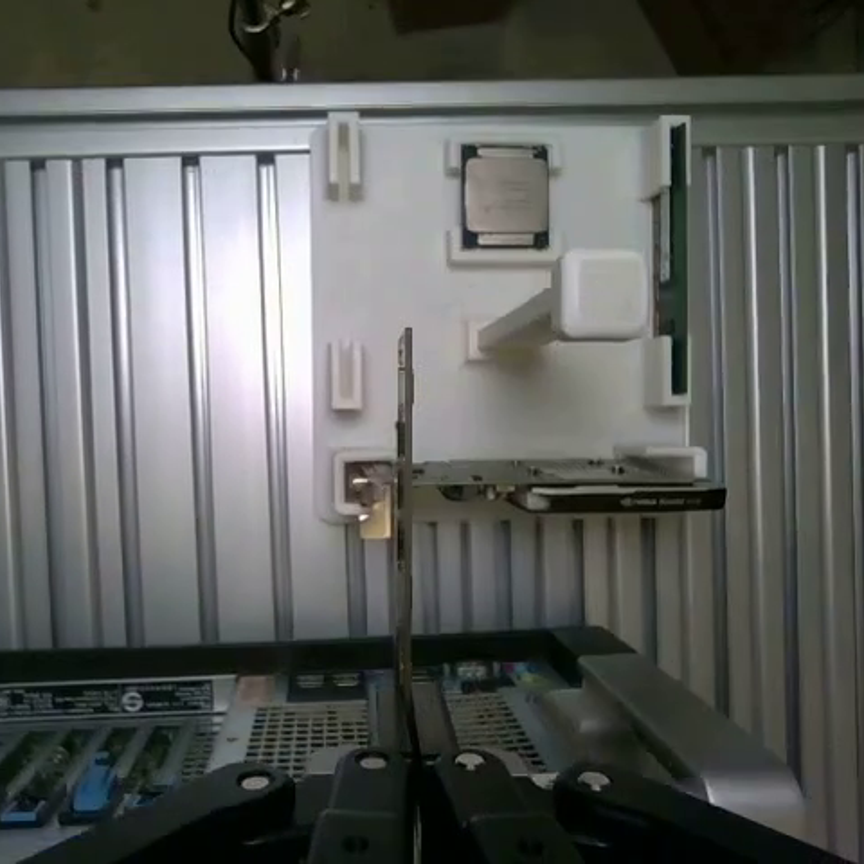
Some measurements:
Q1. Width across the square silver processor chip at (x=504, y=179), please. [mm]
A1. Roughly 43 mm.

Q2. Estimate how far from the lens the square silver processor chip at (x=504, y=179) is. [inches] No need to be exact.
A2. The square silver processor chip at (x=504, y=179) sits about 14 in away.

